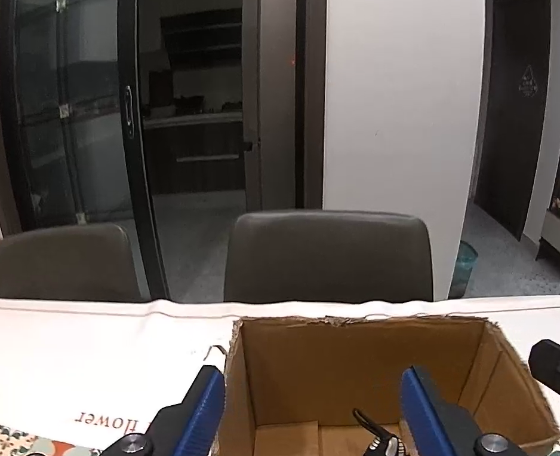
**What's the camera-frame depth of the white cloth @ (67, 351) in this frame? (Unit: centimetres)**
The camera is 48.1 centimeters from the white cloth @ (67, 351).

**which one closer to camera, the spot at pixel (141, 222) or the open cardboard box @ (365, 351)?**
Going with the open cardboard box @ (365, 351).

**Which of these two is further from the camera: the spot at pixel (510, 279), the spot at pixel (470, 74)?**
It would be the spot at pixel (510, 279).

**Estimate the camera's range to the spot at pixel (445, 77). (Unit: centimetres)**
Maybe 117.1 centimeters.

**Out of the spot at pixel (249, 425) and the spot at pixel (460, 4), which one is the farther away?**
The spot at pixel (460, 4) is the more distant one.

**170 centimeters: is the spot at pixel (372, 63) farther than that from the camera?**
no

